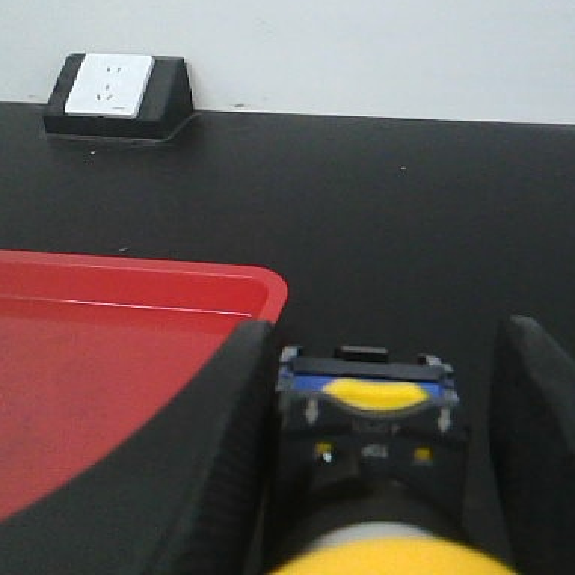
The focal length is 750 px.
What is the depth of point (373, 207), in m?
0.697
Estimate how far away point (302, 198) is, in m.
0.719
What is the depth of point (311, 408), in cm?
8.9
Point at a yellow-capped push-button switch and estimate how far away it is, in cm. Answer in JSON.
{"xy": [365, 394], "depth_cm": 9.4}
